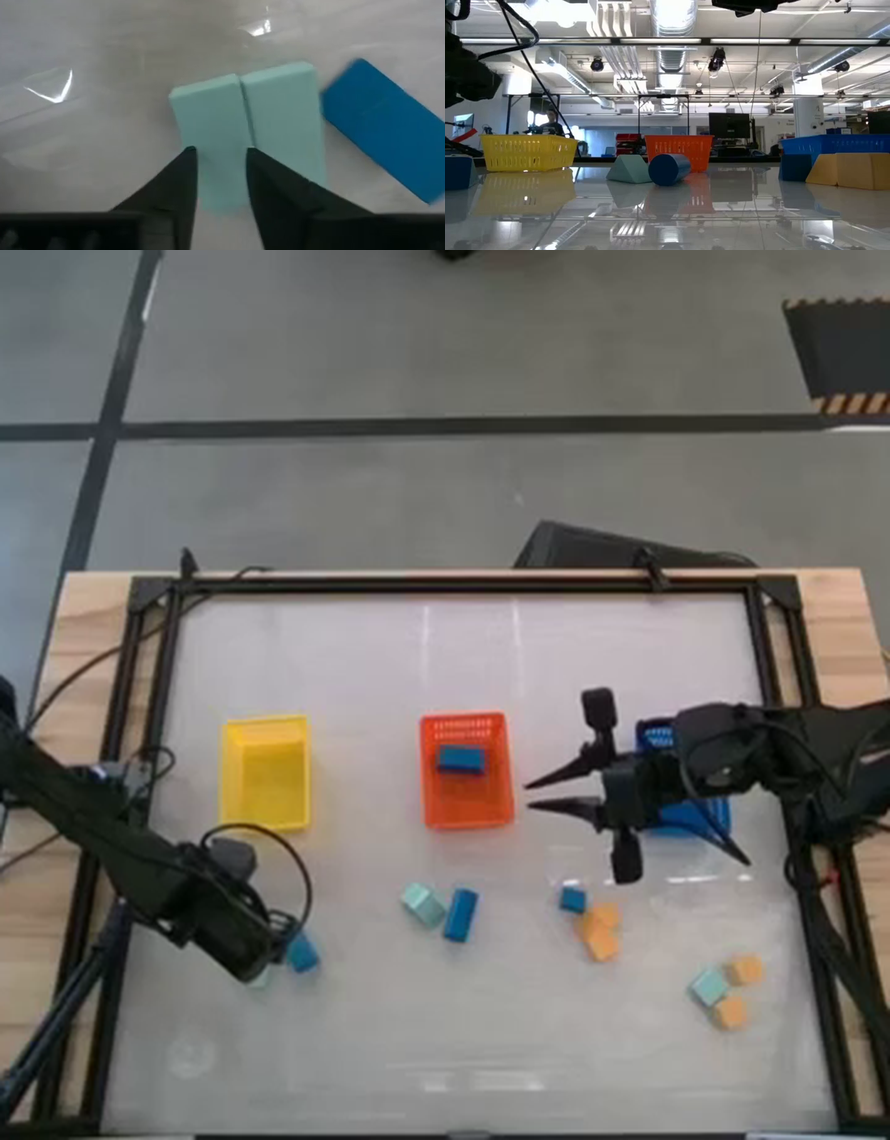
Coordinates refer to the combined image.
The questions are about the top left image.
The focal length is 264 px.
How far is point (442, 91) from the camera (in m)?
0.166
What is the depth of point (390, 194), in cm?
19.9
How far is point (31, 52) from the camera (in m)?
0.115
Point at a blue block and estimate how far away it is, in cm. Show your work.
Position in the image: (382, 139)
Endpoints: (372, 159), (418, 101)
Span in pixels = √((418 - 372)² + (159 - 101)²) = 74 px
Actual span ≈ 3.4 cm
Depth = focal length · actual span / span in pixels = 264 · 3.4 / 74 = 12.1 cm
